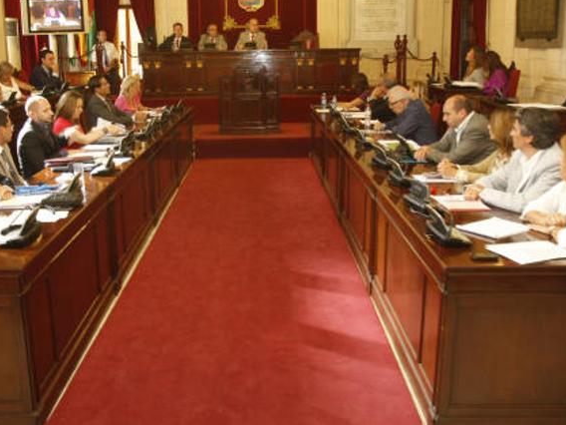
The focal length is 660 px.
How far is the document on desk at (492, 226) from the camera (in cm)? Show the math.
Edges: (456, 227), (529, 230)
Real size ≈ 32.4 cm
Size in the image = √((529 − 456)² + (230 − 227)²) = 73 px
Depth = focal length × real size / size in the image = 660 × 32.4 / 73 = 292.9 cm
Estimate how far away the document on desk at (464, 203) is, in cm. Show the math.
Edges: (432, 196), (490, 209)
Real size ≈ 30.9 cm
Size in the image = √((490 − 432)² + (209 − 196)²) = 59 px
Depth = focal length × real size / size in the image = 660 × 30.9 / 59 = 345.7 cm
